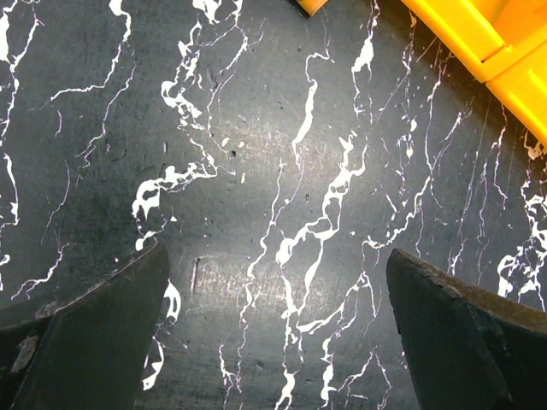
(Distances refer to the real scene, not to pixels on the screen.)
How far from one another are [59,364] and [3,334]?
0.75 inches

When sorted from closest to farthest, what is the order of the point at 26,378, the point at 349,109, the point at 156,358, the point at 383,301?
the point at 26,378 → the point at 156,358 → the point at 349,109 → the point at 383,301

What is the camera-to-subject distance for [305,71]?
274mm

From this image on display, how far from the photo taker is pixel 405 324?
4.86 inches

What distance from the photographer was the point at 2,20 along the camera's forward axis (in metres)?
0.223

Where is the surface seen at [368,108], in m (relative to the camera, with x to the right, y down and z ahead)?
(0.075, -0.075, 0.289)

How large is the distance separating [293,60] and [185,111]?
0.286 ft

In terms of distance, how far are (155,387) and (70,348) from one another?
21.2cm

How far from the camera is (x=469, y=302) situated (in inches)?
3.36

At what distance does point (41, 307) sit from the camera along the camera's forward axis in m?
0.084

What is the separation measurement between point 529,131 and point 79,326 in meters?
0.387

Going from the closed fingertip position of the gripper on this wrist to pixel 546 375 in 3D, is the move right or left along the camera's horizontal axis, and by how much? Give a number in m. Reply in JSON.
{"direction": "right", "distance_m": 0.044}

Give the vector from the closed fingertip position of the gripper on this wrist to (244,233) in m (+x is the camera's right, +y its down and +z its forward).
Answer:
(-0.021, 0.002, 0.122)

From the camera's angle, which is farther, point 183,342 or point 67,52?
point 183,342

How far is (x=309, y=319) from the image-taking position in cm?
29.0

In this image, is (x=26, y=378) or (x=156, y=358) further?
(x=156, y=358)

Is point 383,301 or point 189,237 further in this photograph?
point 383,301

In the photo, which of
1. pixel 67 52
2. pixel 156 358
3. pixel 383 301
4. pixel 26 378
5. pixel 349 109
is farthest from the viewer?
pixel 383 301

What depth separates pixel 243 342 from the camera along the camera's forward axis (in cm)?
27.8

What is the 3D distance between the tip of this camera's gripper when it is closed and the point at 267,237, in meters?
0.127

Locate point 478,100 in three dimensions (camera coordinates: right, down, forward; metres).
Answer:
(0.177, -0.091, 0.315)

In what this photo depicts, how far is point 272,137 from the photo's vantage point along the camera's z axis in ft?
0.890

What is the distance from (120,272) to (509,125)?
34.9cm

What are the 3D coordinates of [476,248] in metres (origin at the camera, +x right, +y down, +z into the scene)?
(0.183, 0.039, 0.327)

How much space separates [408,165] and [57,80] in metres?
0.261

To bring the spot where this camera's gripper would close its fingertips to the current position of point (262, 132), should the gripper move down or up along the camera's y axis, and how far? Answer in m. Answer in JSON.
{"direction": "up", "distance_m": 0.071}

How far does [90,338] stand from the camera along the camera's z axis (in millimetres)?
89
